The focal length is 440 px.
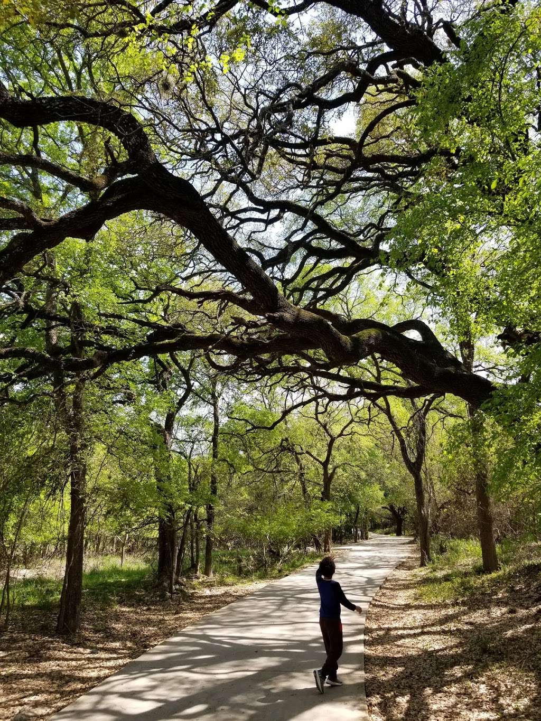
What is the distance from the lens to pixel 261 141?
5918mm

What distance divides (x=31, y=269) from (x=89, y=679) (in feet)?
25.2

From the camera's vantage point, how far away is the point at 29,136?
1076 cm

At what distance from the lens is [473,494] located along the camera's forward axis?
15.6 metres

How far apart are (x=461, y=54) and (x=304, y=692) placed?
731 cm

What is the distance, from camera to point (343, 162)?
30.1ft

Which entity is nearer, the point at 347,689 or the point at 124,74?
the point at 347,689

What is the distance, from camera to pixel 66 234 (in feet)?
15.9

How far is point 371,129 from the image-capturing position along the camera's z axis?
654 cm

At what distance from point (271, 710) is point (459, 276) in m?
5.34

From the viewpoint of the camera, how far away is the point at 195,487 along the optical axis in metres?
13.1

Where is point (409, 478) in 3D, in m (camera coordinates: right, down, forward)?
(9.29, 7.89, 29.17)

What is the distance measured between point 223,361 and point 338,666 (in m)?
12.0

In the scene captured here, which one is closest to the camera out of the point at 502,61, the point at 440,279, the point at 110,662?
the point at 502,61

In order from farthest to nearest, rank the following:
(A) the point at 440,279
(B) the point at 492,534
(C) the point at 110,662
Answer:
(B) the point at 492,534 > (C) the point at 110,662 > (A) the point at 440,279

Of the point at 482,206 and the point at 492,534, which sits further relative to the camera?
the point at 492,534

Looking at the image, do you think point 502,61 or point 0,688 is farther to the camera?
point 0,688

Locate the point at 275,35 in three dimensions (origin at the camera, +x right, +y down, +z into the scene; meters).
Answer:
(0.07, -4.53, 6.09)

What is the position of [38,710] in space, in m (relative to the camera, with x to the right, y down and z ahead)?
(-2.68, 4.05, 5.06)

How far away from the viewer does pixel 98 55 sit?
214 inches

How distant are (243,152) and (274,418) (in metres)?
10.8

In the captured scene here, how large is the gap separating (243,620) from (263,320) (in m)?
6.37

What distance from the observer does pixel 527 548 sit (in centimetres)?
1237
